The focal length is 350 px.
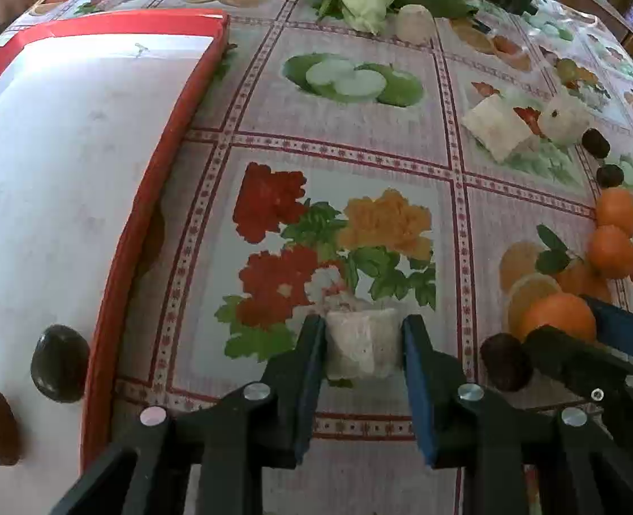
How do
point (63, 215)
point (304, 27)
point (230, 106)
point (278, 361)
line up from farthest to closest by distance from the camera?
1. point (304, 27)
2. point (230, 106)
3. point (63, 215)
4. point (278, 361)

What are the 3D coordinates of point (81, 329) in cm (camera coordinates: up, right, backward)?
(-3.0, -9.7, -11.6)

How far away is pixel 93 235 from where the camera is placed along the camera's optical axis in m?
0.13

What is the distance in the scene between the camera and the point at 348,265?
143mm

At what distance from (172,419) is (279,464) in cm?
2.8

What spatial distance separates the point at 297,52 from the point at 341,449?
0.22 meters

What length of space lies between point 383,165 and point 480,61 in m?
0.16

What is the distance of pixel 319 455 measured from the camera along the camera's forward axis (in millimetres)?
112

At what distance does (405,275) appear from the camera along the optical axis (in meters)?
0.14

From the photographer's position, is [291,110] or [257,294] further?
[291,110]

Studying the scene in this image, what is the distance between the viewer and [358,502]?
0.10m

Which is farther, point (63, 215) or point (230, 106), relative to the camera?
point (230, 106)

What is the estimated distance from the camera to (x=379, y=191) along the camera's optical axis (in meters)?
0.16

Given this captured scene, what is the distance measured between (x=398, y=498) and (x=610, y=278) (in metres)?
0.16

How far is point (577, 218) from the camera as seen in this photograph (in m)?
0.17

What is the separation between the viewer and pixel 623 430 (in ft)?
0.20

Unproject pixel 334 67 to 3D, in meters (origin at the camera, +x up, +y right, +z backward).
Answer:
(0.118, 0.009, -0.194)
